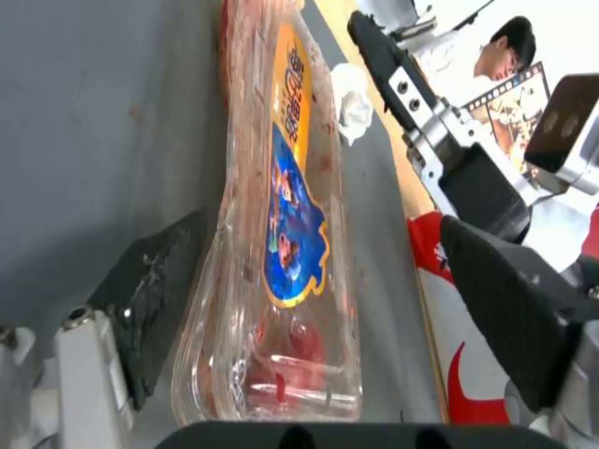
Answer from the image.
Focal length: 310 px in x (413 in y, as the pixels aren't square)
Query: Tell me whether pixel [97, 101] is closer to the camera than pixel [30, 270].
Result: No.
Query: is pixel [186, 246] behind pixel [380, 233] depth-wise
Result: No.
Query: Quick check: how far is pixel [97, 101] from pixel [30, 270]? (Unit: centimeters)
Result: Around 5.6 cm, point to point.
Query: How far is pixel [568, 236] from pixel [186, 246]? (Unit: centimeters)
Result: That's roughly 18.9 cm.
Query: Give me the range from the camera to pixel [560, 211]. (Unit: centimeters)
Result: Approximately 15.7 cm.
